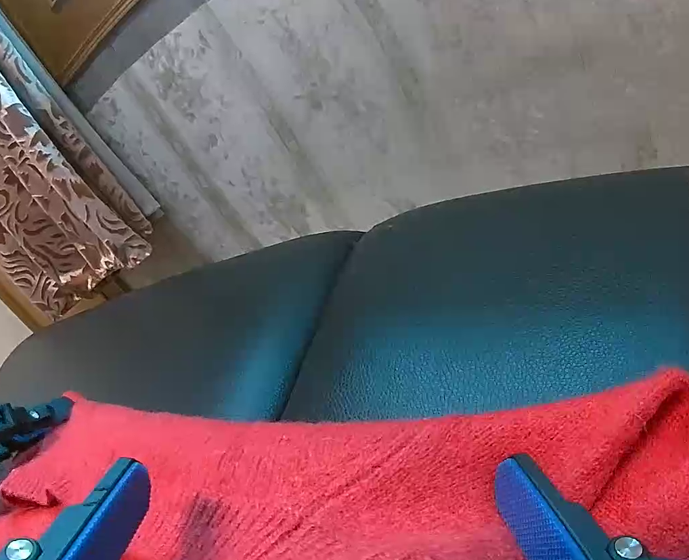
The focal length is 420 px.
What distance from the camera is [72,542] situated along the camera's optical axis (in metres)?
0.064

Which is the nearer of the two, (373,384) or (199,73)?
(373,384)

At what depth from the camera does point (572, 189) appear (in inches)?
8.56

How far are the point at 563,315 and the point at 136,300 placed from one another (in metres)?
0.417

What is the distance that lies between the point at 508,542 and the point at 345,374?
111 mm

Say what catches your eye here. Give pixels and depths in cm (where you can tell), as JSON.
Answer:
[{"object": "mottled grey wall", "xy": [457, 65], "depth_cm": 39.2}, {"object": "red knitted sweater", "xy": [424, 431]}, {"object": "dark leather sofa seat", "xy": [491, 282], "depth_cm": 19.2}]

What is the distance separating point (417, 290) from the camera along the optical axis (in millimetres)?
213

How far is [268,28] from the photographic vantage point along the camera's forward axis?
0.417m

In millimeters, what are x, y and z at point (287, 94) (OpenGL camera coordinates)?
(-66, 231, -475)

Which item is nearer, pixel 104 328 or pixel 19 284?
pixel 104 328

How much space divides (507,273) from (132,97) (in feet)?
1.863

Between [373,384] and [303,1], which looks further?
[303,1]

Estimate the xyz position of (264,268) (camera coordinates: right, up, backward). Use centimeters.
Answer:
(-6.1, 0.9, -31.5)

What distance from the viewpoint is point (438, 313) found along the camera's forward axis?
19.3 cm

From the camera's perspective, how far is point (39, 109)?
0.409m

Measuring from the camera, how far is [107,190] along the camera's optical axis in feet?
1.687

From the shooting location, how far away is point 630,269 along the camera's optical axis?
15.5cm

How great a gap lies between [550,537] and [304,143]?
0.511 metres
